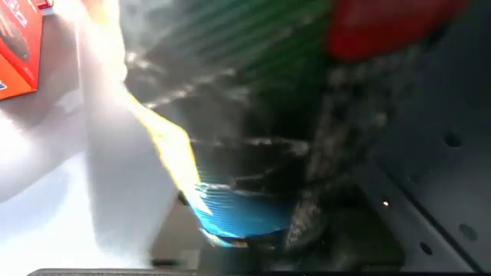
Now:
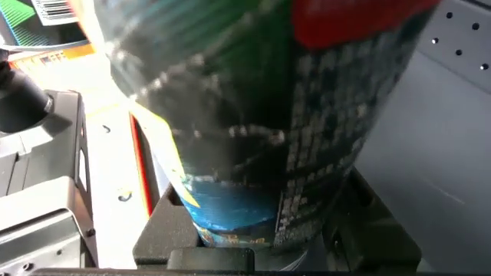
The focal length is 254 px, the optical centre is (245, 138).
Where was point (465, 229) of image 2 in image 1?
out of view
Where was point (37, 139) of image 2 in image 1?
out of view
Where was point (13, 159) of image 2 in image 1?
out of view
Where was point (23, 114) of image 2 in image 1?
out of view
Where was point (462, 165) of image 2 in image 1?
out of view
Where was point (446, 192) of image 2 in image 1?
out of view
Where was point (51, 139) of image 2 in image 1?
out of view
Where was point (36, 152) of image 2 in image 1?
out of view
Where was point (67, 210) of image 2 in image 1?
out of view
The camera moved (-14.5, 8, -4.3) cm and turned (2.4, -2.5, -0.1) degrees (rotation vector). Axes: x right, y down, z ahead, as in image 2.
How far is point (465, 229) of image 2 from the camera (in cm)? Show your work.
Same point in image 1: out of view, so can't triangulate
Estimated depth ≈ 15.2 cm
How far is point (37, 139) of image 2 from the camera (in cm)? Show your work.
Same point in image 1: out of view, so can't triangulate
Estimated depth ≈ 40.1 cm
